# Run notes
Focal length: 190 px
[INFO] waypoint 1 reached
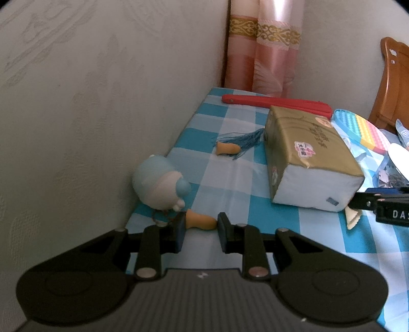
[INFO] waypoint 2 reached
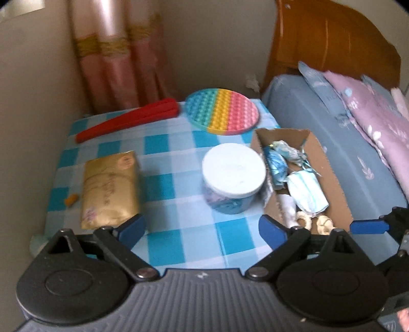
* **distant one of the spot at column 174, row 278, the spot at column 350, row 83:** the spot at column 350, row 83
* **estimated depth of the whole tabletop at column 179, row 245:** 280 millimetres
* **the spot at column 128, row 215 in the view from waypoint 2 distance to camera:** 241 millimetres
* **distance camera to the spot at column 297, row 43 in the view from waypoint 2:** 819 millimetres
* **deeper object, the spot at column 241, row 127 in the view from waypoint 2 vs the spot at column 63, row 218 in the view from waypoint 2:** the spot at column 241, row 127 in the view from waypoint 2
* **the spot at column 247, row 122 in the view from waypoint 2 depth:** 458 millimetres
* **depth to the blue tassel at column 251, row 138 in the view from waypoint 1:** 278 millimetres
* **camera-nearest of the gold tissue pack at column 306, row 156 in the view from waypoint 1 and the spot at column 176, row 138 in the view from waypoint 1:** the gold tissue pack at column 306, row 156 in the view from waypoint 1
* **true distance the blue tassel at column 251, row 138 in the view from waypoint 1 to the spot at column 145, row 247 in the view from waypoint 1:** 238 millimetres
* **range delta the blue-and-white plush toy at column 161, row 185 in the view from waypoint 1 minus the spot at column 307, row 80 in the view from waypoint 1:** -770 millimetres
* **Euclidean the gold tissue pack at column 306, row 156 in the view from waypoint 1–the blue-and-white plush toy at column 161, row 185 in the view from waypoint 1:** 132 millimetres
